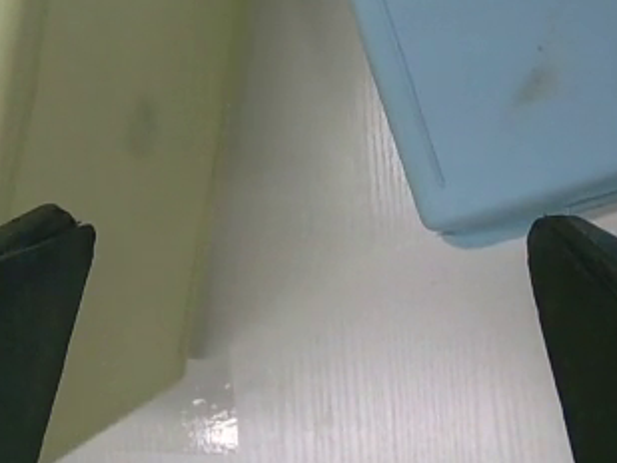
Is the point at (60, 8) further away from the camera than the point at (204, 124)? no
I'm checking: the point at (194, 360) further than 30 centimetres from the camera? yes
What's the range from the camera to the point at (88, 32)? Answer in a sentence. In camera coordinates, the point at (88, 32) has a depth of 26.2 centimetres.
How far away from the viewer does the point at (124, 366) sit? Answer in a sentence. The point at (124, 366) lies at roughly 35.5 centimetres from the camera.
